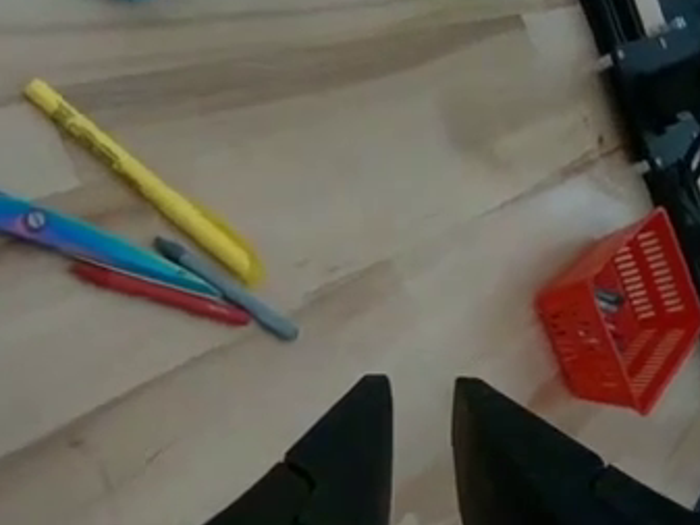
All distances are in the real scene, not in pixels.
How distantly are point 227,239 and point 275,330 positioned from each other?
0.05 meters

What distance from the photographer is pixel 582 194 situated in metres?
0.59

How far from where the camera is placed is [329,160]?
0.41 meters

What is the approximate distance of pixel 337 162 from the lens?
0.41 m

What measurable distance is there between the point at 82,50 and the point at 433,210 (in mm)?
235

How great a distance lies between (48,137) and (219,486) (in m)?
0.18

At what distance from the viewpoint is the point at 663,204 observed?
66.7cm

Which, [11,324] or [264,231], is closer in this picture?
[11,324]

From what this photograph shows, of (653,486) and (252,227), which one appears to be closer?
(252,227)

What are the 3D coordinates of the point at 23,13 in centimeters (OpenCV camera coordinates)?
(-14.6, -11.1, 30.8)

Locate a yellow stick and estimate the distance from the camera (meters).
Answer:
[140,179], 0.319 meters

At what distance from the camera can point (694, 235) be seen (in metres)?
0.66

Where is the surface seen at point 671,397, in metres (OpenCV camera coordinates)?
(0.305, 0.128, 0.622)

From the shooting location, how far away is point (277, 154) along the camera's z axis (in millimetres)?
382

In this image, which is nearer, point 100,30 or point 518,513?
point 518,513

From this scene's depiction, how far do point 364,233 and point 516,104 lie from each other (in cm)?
21.5

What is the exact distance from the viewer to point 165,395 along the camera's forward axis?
1.021 ft

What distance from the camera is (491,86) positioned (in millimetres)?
531
